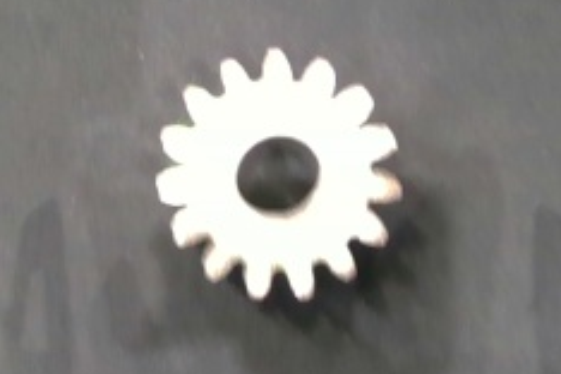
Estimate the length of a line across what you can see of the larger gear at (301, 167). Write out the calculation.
True size ≈ 4.1 cm
Opposite edges: (177, 211), (392, 136)
Apparent size = √((392 − 177)² + (211 − 136)²) = 228 px
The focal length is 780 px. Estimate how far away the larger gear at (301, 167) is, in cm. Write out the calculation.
Distance from the camera = focal length × true size / apparent size = 780 × 4.1 / 228 = 14.0 cm
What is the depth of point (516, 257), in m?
0.163
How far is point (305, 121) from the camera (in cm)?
13.9
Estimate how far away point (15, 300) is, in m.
0.165
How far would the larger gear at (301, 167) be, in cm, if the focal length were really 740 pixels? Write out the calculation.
Distance from the camera = focal length × true size / apparent size = 740 × 4.1 / 228 = 13.3 cm
